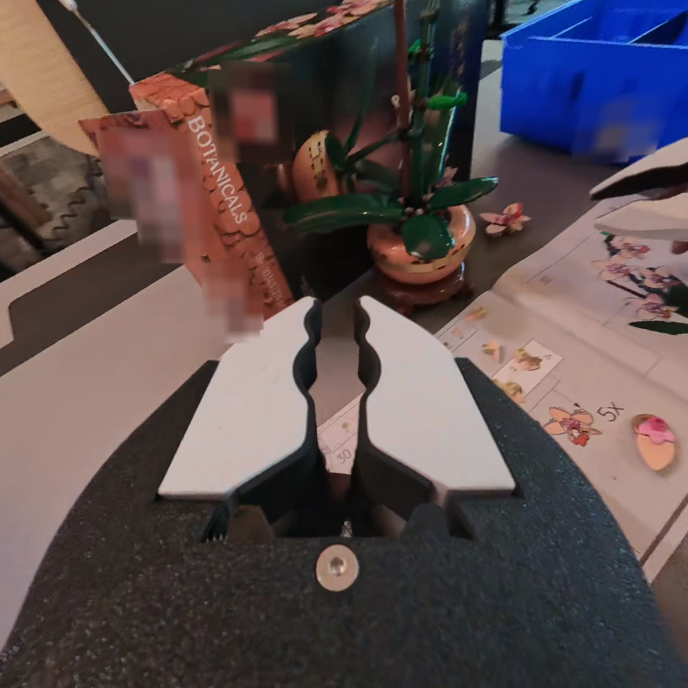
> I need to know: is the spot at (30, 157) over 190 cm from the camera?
yes
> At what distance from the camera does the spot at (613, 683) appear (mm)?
Around 42 mm.
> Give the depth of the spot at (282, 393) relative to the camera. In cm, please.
Depth: 8.5 cm.
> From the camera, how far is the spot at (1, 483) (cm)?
Close to 27.9 cm.
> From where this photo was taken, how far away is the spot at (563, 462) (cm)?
Estimated at 6.9 cm.
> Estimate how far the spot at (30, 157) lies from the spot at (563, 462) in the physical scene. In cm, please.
I get 418.7 cm.
